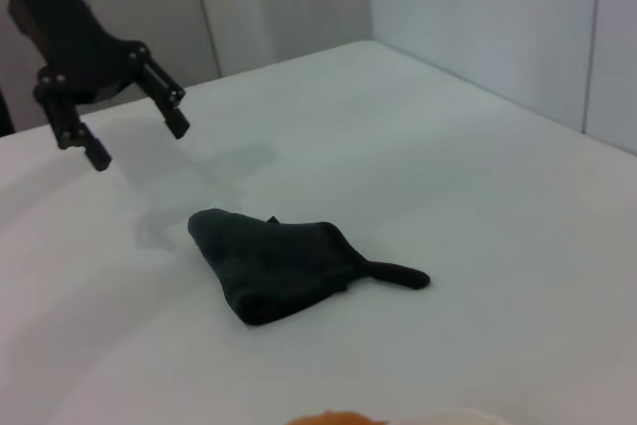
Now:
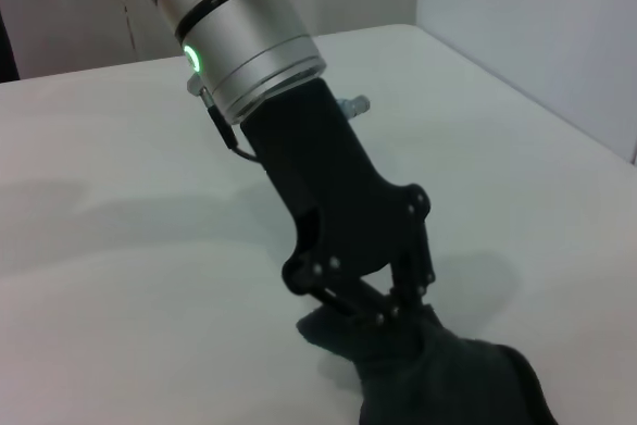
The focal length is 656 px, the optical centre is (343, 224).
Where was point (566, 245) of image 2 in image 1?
[528, 207]
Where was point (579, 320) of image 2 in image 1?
[546, 267]
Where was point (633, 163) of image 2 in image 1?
[582, 132]
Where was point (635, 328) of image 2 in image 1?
[595, 267]
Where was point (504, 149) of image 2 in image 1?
[465, 135]
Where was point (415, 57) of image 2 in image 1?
[374, 67]
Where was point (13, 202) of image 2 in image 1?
[23, 239]
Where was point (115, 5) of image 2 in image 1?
hidden
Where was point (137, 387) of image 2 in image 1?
[162, 375]
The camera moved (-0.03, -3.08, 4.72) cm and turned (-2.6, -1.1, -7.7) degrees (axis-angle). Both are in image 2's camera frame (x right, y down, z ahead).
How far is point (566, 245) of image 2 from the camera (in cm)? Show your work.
Same point in image 1: (528, 207)
Lens distortion: small
With the camera's turn undone = (528, 207) rotated by (2.6, 1.1, 7.7) degrees = (545, 203)
Shift in y = 203 - 245 = -42 px
Pixels from centre = 203 - 224 = -21 px
Depth = (focal length × move down - pixels from centre × move ahead) / shift = (656 × (-3.08) - (-21) × 4.72) / (-42) = (-2020.48 - (-99.12)) / (-42) = -1921.36 / (-42) = 45.7 cm
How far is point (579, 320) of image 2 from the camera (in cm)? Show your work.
Same point in image 1: (546, 267)
Lens distortion: small
With the camera's turn undone = (546, 267) rotated by (2.6, 1.1, 7.7) degrees = (554, 265)
Shift in y = 265 - 320 = -55 px
Pixels from centre = 265 - 224 = 41 px
Depth = (focal length × move down - pixels from centre × move ahead) / shift = (656 × (-3.08) - 41 × 4.72) / (-55) = (-2020.48 - 193.52) / (-55) = -2214 / (-55) = 40.3 cm
